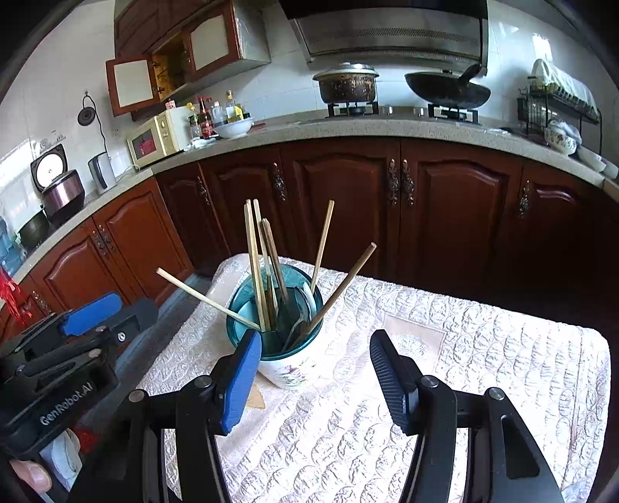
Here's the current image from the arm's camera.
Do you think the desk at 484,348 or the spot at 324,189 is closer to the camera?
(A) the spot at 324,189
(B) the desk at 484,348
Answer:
(B) the desk at 484,348
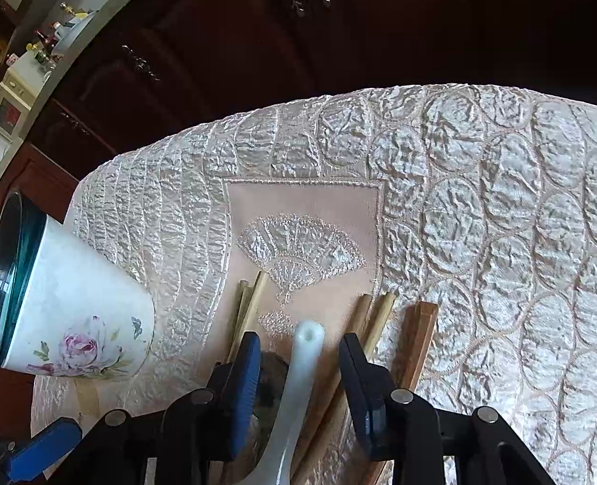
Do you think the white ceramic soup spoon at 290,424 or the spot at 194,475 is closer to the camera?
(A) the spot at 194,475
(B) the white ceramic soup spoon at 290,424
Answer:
(A) the spot at 194,475
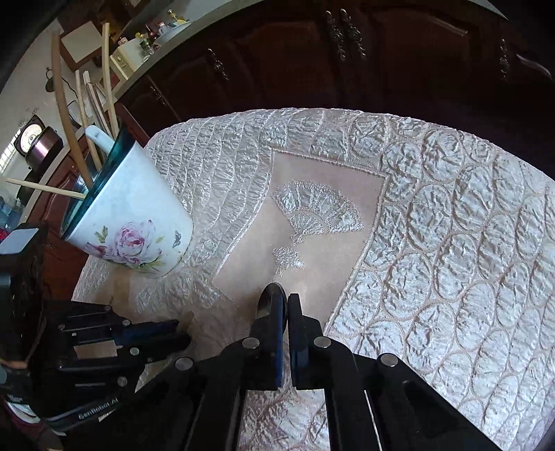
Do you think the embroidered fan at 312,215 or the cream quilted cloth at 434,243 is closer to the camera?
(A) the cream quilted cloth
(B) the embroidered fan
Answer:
(A) the cream quilted cloth
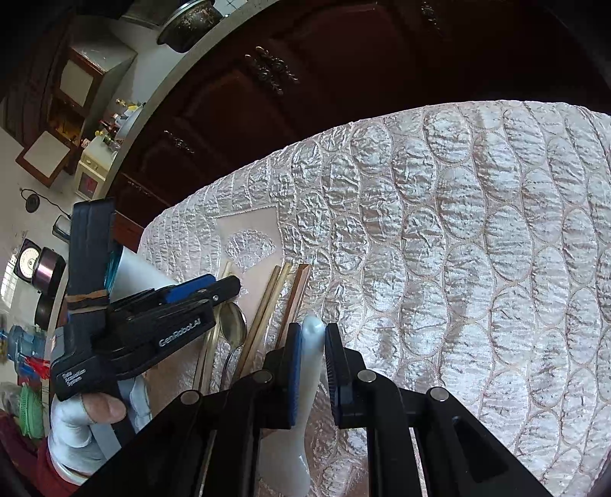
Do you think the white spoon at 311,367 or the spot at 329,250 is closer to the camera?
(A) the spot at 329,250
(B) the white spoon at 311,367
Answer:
(B) the white spoon at 311,367
